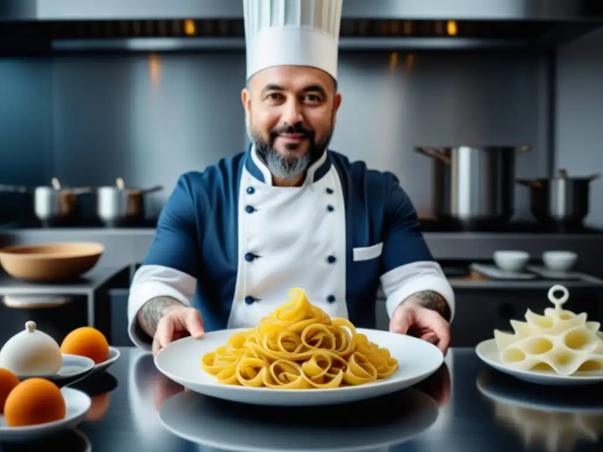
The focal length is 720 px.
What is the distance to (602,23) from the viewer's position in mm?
2951

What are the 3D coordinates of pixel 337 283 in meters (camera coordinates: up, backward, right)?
(-0.15, -1.89, 0.09)

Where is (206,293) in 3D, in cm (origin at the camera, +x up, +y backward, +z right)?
(-18, -195, -26)

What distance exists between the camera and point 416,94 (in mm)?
3445

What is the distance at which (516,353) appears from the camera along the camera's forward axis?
1.17m

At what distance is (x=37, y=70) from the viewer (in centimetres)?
343

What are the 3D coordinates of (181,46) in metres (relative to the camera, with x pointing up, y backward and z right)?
(0.84, -3.37, -0.56)

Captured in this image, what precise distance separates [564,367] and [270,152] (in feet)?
3.22

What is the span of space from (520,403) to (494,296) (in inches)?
64.3

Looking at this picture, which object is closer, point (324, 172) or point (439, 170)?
point (324, 172)

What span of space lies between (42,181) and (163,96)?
0.71 meters

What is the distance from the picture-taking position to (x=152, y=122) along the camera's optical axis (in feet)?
11.4

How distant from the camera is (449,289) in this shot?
1.72 meters

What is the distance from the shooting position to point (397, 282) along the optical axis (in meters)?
1.88

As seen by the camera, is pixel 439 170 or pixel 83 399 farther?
pixel 439 170

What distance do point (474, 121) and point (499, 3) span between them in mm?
692

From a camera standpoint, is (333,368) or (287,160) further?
(287,160)

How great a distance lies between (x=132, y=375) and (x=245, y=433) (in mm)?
360

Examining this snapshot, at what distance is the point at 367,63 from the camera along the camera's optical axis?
3.43 m

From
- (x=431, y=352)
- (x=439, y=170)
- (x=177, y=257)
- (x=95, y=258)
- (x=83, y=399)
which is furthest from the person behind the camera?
(x=439, y=170)

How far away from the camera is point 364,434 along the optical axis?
92cm

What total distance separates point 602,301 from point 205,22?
1946 mm

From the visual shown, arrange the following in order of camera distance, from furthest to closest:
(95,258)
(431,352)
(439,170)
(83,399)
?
(439,170)
(95,258)
(431,352)
(83,399)
